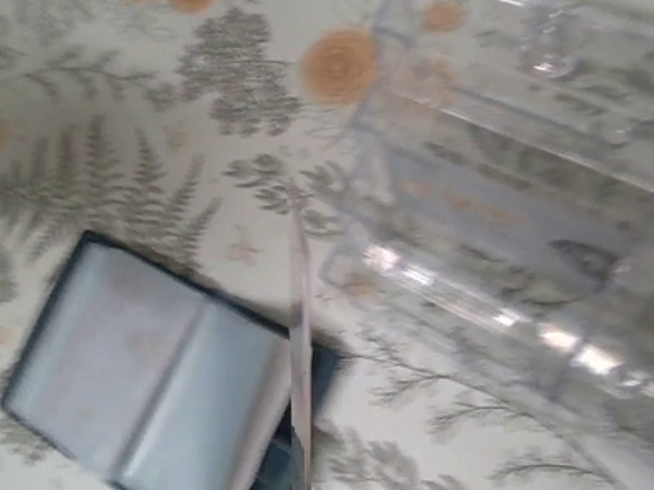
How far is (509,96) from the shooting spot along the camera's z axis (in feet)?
0.97

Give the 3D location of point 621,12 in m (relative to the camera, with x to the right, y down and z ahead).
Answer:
(0.128, -0.101, 0.291)

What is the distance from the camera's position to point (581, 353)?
25.6 cm

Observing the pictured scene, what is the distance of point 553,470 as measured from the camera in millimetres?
247

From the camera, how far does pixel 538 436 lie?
0.826 ft

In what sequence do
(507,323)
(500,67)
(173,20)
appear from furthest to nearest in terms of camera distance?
(173,20) → (500,67) → (507,323)

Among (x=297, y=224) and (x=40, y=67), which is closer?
(x=297, y=224)

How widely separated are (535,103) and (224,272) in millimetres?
161

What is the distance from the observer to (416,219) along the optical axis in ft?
0.95

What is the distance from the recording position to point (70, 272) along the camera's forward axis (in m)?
0.32

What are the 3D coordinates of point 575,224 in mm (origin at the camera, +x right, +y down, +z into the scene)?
(75, -6, 200)

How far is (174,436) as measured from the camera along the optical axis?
28.1 centimetres

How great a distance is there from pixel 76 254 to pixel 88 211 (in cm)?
2.8

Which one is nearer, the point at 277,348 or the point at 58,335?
the point at 277,348

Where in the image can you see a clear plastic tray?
[593, 204]

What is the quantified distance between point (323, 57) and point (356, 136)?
48 millimetres

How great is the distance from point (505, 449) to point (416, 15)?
8.03 inches

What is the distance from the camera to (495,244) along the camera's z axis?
0.24 meters
